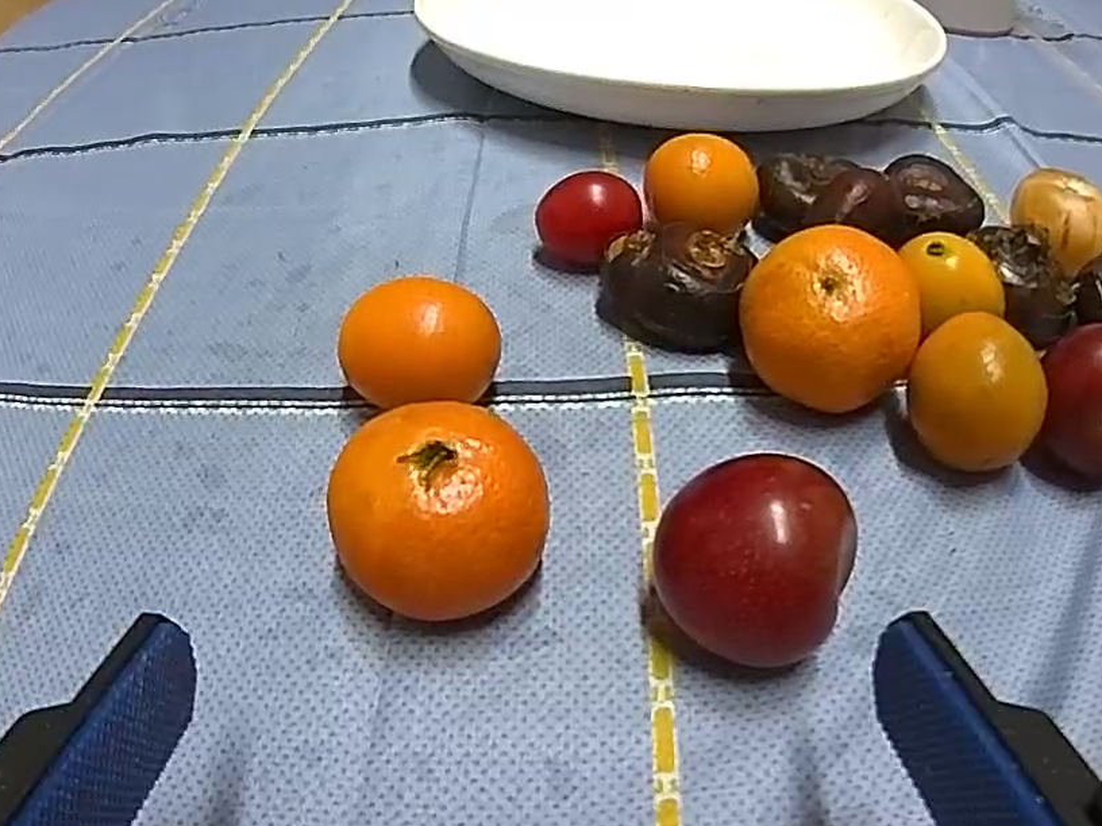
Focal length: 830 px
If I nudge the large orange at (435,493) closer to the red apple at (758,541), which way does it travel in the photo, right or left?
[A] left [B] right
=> [B] right
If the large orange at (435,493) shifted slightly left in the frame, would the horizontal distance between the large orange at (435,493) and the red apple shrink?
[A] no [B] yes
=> [A] no
